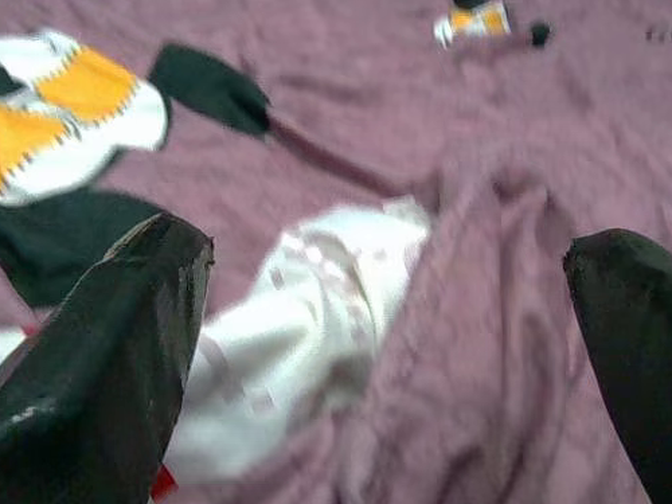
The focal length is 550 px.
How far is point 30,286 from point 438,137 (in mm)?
248

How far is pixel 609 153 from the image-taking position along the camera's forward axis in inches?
14.82

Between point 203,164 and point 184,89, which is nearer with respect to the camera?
point 203,164

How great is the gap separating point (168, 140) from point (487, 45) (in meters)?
0.311

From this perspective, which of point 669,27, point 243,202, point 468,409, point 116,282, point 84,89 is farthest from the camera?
point 669,27

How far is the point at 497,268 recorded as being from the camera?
17.2 centimetres

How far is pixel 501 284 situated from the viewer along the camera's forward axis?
6.70 inches

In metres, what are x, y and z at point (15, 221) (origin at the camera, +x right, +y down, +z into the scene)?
(-0.143, -0.014, 0.249)

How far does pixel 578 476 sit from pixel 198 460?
0.373 feet

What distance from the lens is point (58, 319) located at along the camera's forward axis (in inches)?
2.61

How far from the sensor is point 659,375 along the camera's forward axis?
0.073 metres

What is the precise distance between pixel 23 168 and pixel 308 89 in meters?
0.185

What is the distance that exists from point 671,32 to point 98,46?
55.8 centimetres

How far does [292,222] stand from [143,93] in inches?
5.58

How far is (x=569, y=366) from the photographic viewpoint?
0.174 meters

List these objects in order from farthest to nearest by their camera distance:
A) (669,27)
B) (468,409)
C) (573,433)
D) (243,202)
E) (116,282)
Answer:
1. (669,27)
2. (243,202)
3. (573,433)
4. (468,409)
5. (116,282)

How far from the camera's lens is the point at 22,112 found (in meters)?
0.310

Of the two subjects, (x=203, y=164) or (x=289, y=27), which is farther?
(x=289, y=27)

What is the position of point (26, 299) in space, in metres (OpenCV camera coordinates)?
(-0.121, 0.018, 0.220)

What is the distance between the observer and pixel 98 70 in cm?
35.2

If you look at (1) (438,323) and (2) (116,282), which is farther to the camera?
(1) (438,323)

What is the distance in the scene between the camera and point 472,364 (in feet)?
0.499

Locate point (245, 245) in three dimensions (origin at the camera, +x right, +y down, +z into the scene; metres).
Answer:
(-0.042, -0.003, 0.260)
